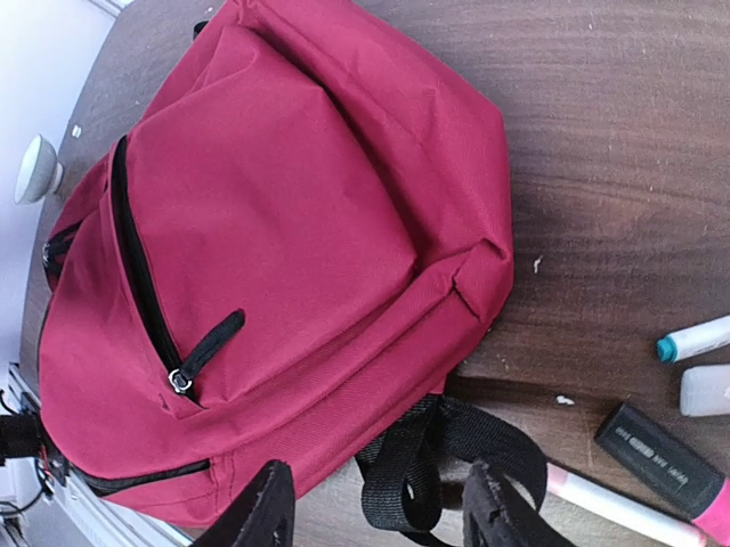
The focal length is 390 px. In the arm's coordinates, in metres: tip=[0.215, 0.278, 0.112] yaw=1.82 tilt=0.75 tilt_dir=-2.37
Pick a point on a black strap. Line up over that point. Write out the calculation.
Black strap: at (456, 439)
Where the gripper would land: (449, 427)
Gap right in the picture ≈ 0.004 m
Gap up in the picture ≈ -0.004 m
Picture right, in the arm's axes = (cos(yaw), sin(yaw)) = (cos(1.82), sin(1.82)) = (-0.247, 0.969)
Picture up, in the arm's axes = (-sin(yaw), cos(yaw)) = (-0.969, -0.247)
Move = gap right × picture right + gap up × picture up = 0.004 × (-0.247, 0.969) + (-0.004) × (-0.969, -0.247) = (0.003, 0.005) m
New position = tip + move = (0.215, 0.278) + (0.003, 0.005) = (0.218, 0.283) m
Length of the move = √(0.003² + 0.005²) = 0.006 m
Lined up already (within 0.02 m)? 0.006 < 0.02, so yes
